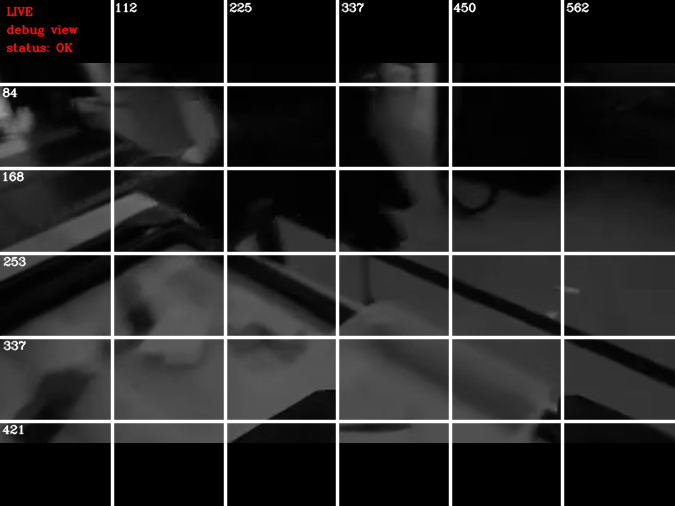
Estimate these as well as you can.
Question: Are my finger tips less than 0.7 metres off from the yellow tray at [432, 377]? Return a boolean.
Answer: True

